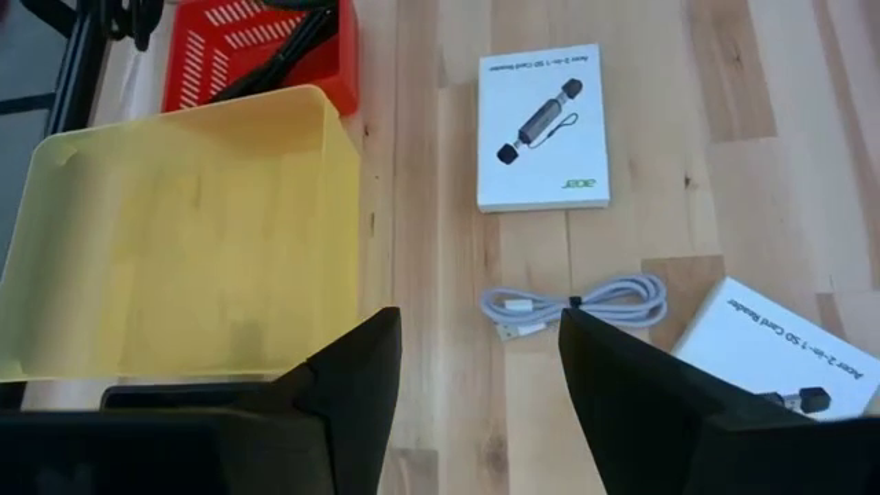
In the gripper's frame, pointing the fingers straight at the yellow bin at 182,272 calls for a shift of 0.225 metres to the left and 0.084 metres down.
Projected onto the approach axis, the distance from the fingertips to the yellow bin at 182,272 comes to 0.238 metres.
